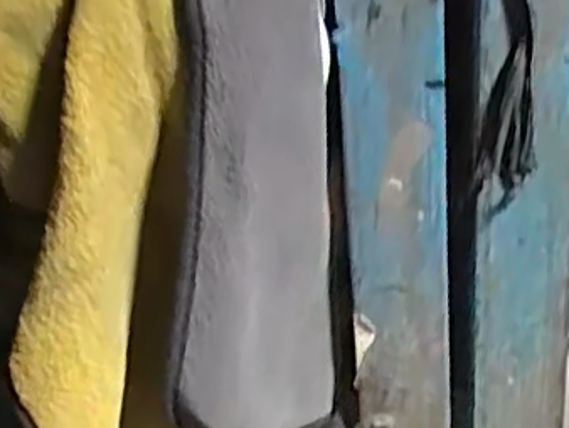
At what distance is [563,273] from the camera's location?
439 millimetres

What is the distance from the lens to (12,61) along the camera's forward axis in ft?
1.337

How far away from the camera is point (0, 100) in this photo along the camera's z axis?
0.414 metres

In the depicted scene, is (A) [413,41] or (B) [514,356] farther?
(B) [514,356]

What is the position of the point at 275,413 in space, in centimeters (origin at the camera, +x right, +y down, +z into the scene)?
(-0.4, 9.6, 45.7)

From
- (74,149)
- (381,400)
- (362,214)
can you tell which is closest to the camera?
(74,149)

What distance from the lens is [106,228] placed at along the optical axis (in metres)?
0.412

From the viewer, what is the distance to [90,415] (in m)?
0.428

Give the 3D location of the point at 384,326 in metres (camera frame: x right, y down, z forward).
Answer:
(0.049, 0.055, 0.465)

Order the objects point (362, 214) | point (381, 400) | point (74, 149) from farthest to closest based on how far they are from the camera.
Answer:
point (381, 400) > point (362, 214) > point (74, 149)

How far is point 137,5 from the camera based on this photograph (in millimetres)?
387

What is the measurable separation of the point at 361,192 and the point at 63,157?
0.433 feet

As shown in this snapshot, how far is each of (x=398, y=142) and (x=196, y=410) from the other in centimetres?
15.1

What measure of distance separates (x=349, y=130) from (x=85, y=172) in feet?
0.382

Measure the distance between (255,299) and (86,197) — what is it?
8.1 centimetres

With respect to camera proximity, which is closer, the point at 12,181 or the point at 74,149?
the point at 74,149

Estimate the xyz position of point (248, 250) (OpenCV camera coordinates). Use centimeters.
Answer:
(-1.5, 1.5, 39.6)

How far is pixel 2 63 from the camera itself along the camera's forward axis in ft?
1.338

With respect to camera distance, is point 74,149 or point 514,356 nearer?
point 74,149

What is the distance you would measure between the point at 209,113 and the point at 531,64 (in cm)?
13.5

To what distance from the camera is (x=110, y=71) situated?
0.393m

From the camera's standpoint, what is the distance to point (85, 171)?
388 millimetres

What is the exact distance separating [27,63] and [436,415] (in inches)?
10.19
